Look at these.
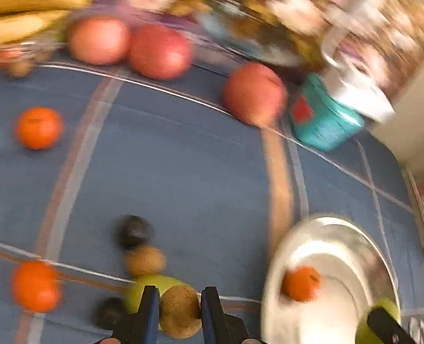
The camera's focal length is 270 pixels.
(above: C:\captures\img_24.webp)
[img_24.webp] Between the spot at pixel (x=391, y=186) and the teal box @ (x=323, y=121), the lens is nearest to the teal box @ (x=323, y=121).
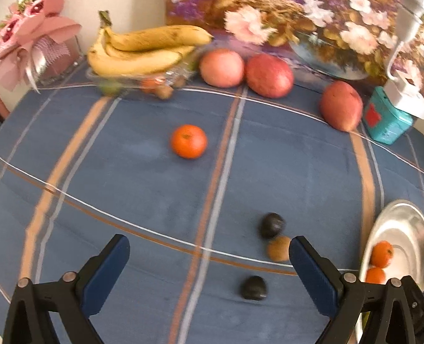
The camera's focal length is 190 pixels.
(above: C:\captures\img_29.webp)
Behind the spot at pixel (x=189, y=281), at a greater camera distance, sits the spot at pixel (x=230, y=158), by 6 centimeters.
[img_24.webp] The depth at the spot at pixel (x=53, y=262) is 16 centimeters.
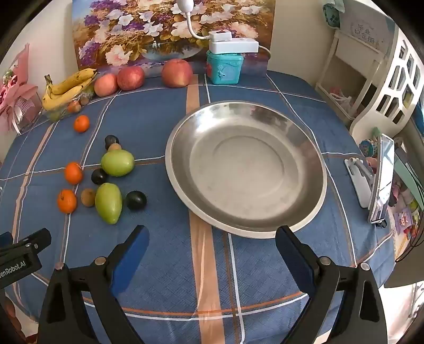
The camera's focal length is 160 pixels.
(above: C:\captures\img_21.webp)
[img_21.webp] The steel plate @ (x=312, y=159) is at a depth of 22 centimeters.
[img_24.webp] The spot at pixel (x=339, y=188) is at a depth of 35 centimeters.
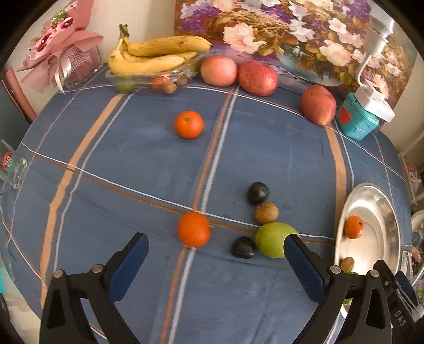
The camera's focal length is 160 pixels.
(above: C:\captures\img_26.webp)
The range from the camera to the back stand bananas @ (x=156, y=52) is 21 centimeters.
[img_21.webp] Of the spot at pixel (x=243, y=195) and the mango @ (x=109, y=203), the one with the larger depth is the spot at pixel (x=243, y=195).
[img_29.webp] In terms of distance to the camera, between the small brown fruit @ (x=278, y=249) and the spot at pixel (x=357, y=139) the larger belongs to the spot at pixel (x=357, y=139).
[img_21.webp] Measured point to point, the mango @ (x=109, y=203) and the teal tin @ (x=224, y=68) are 36 centimeters apart.
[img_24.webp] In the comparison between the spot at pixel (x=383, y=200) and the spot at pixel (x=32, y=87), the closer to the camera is the spot at pixel (x=32, y=87).
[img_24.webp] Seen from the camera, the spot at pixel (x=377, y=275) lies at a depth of 28 centimeters.
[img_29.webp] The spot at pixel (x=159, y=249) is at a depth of 17 centimeters.
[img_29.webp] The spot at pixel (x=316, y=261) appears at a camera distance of 7 centimeters.
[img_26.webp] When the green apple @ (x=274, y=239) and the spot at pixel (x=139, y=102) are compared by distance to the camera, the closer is the green apple @ (x=274, y=239).
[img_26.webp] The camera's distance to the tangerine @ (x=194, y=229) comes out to 14 centimeters.
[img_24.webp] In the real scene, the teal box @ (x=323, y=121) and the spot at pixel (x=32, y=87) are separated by 36 centimeters, point to point.
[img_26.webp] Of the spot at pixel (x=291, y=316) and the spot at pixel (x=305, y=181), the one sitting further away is the spot at pixel (x=305, y=181).
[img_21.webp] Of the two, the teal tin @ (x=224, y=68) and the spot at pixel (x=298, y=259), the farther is the teal tin @ (x=224, y=68).
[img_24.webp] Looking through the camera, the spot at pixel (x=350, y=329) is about 24 centimeters away.
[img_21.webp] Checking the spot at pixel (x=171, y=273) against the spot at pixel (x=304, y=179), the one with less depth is the spot at pixel (x=171, y=273).
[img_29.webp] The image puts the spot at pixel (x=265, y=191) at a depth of 21 centimeters.
